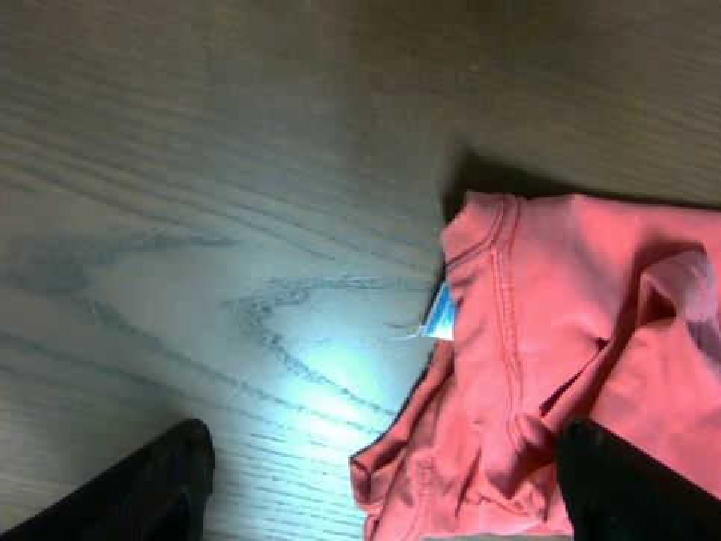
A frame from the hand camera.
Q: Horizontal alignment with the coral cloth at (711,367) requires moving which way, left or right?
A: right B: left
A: A
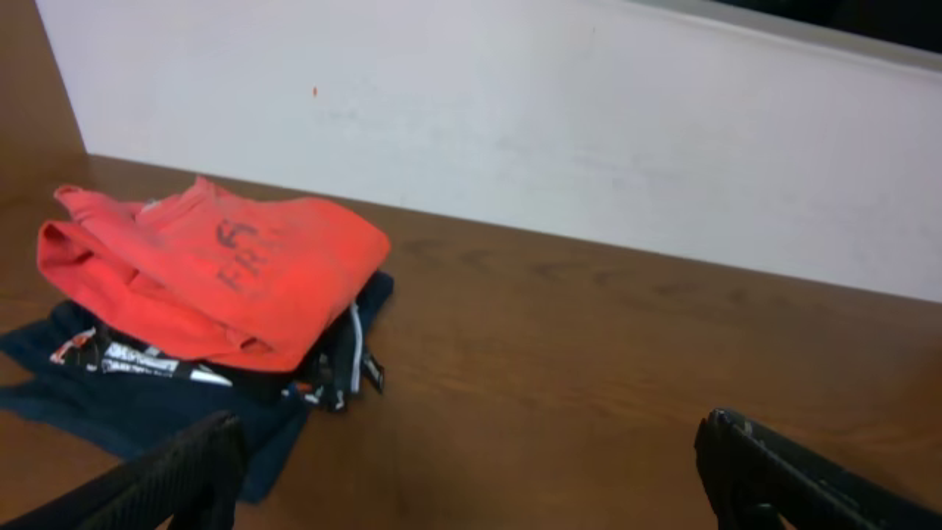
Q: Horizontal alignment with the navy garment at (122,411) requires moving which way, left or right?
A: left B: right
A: A
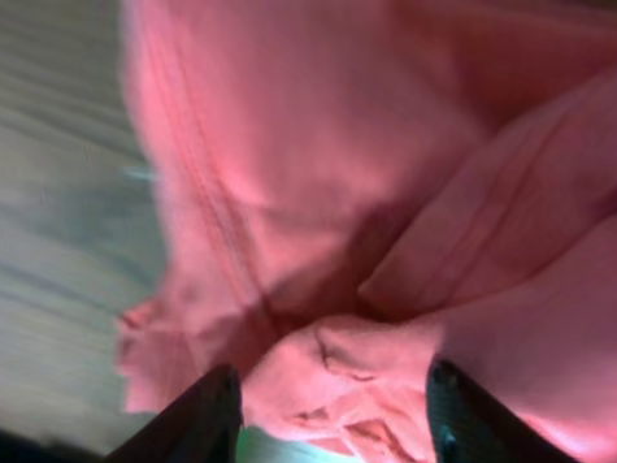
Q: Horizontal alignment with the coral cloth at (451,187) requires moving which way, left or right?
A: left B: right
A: B
